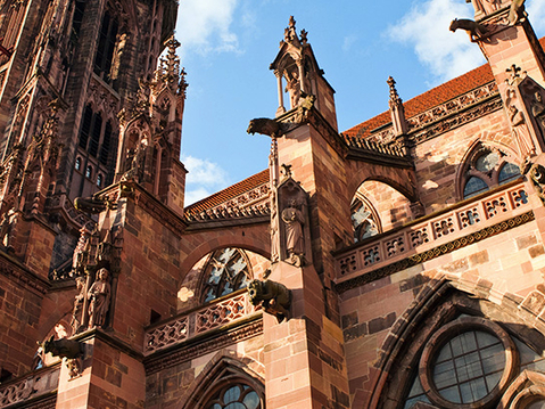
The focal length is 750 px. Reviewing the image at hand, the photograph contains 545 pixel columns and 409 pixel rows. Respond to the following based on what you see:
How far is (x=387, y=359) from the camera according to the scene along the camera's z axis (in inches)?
383

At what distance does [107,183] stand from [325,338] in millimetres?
21000

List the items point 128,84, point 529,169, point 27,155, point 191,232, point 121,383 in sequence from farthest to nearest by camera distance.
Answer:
point 128,84 → point 27,155 → point 191,232 → point 121,383 → point 529,169

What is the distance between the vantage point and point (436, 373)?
31.0 ft

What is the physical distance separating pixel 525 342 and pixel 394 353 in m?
1.68

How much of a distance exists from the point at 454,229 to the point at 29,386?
818 centimetres

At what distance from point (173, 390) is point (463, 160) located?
24.6 ft

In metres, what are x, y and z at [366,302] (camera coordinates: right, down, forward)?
(1.31, 1.35, 10.44)

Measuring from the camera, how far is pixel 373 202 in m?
15.9

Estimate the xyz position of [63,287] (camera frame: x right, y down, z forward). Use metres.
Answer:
(-4.58, 1.80, 16.75)

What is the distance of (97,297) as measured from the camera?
12.1 metres

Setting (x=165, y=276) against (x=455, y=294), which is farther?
(x=165, y=276)

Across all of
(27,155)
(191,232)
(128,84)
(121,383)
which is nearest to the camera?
(121,383)

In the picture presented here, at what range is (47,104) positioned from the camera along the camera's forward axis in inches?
1106

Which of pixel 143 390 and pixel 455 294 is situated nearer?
pixel 455 294

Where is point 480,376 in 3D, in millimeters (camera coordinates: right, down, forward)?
(2507, 2059, 9061)

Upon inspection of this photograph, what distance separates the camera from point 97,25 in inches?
1357

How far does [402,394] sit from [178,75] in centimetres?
1118

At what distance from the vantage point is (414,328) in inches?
389

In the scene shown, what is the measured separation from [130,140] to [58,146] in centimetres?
858

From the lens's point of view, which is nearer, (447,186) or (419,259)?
(419,259)

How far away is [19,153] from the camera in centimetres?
2084

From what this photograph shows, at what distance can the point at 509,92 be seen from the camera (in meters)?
10.4
